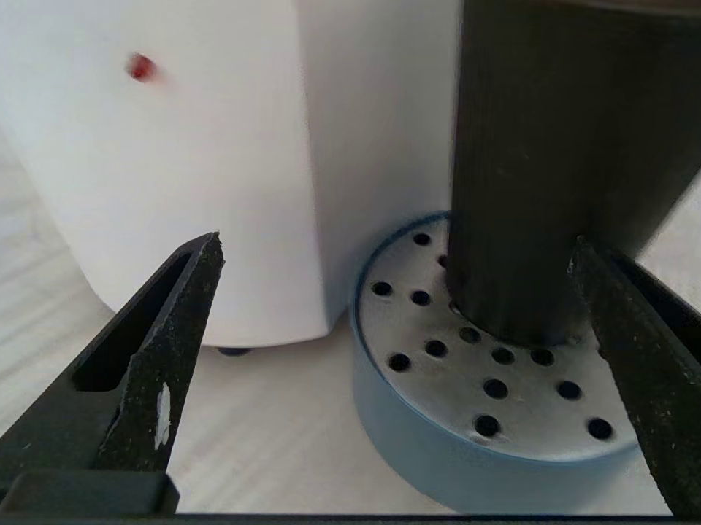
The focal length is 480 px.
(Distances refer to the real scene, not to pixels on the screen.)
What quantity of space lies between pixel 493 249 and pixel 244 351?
0.130 metres

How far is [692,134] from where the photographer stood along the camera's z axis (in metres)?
0.099

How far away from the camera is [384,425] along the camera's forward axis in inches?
6.66

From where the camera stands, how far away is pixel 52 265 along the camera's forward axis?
0.270 m

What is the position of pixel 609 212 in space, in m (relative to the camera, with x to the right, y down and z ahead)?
(0.064, -0.012, 0.118)

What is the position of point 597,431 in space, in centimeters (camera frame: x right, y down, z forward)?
(7.6, 5.2, 14.5)

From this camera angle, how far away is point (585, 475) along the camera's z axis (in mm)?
140

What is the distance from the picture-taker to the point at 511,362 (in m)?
0.164

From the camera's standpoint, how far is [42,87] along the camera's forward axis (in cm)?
13.7

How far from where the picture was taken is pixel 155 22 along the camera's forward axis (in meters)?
0.119

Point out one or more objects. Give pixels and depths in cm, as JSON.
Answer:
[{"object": "dark smoky cup", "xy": [580, 146], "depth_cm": 10.5}, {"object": "round blue-grey drip tray", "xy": [442, 453], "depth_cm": 14.8}]

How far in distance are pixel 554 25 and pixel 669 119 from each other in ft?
0.099

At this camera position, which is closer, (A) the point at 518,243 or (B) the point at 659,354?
(B) the point at 659,354

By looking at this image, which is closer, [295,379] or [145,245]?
[145,245]

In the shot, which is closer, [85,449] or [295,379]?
[85,449]

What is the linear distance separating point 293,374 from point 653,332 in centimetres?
15.6

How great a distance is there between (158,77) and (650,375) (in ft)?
0.440

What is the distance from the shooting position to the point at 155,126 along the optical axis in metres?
0.138
